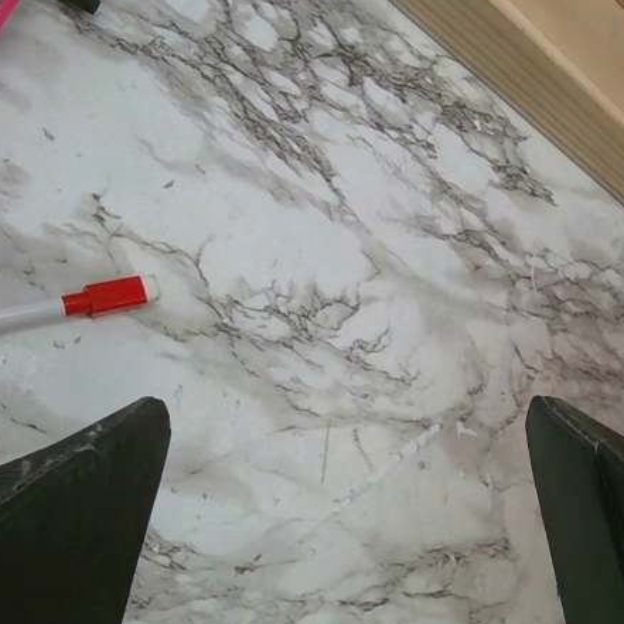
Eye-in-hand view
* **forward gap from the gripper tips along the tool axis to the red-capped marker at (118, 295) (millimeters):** 103
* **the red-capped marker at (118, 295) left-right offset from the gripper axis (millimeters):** 106 to the left
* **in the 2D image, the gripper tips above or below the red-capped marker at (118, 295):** below
